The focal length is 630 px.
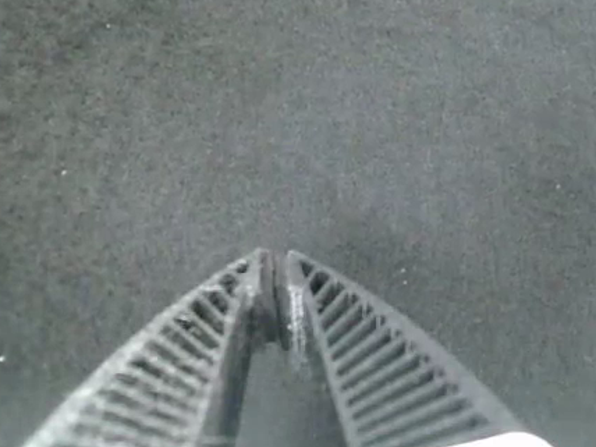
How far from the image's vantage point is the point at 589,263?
0.594 ft

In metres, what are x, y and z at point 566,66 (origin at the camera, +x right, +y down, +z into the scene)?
(0.089, -0.052, 0.200)

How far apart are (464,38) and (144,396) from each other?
0.15 m

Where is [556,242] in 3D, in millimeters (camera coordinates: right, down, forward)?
(77, 6, 182)

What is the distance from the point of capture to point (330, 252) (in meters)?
0.17

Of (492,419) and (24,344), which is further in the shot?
(24,344)

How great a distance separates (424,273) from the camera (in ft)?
0.57

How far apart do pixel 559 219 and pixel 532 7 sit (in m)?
0.08

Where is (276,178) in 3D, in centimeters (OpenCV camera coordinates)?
(-0.6, -1.3, 17.7)

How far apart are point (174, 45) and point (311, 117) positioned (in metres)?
0.04

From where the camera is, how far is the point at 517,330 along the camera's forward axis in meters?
0.17

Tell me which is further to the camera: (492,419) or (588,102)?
(588,102)

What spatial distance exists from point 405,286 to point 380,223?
19mm

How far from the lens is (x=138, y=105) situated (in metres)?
0.18

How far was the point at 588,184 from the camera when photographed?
0.19 m

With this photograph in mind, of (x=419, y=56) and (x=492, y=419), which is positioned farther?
(x=419, y=56)

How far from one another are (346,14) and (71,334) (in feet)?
0.40

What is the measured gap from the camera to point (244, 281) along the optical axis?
0.412 feet

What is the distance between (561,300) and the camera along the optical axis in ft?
0.58

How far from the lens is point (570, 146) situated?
0.19 meters
